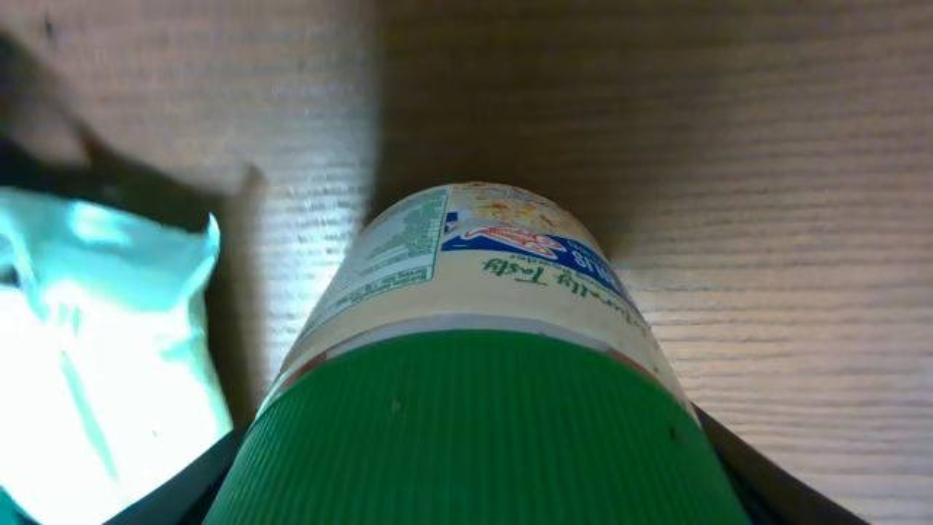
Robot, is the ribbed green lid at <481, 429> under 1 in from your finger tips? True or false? false
